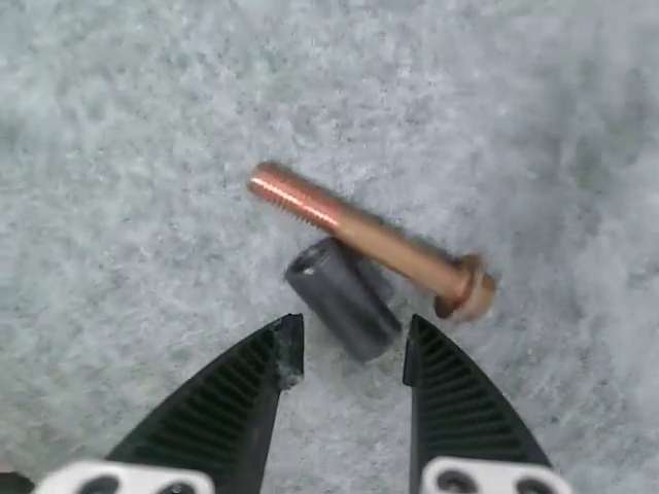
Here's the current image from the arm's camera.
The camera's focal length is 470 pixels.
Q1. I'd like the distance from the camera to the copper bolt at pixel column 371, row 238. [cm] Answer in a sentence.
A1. The z-distance from the camera to the copper bolt at pixel column 371, row 238 is 13.2 centimeters.

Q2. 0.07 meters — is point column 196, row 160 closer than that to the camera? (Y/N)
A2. N

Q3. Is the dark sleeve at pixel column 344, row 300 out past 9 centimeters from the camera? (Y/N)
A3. Y

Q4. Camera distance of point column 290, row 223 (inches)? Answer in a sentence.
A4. From the viewpoint of this photo, point column 290, row 223 is 5.3 inches away.

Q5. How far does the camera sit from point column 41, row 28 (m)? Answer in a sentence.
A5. Seen from the camera, point column 41, row 28 lies at a depth of 0.110 meters.

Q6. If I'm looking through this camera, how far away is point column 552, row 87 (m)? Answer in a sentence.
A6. Relative to the camera, point column 552, row 87 sits at a depth of 0.132 meters.

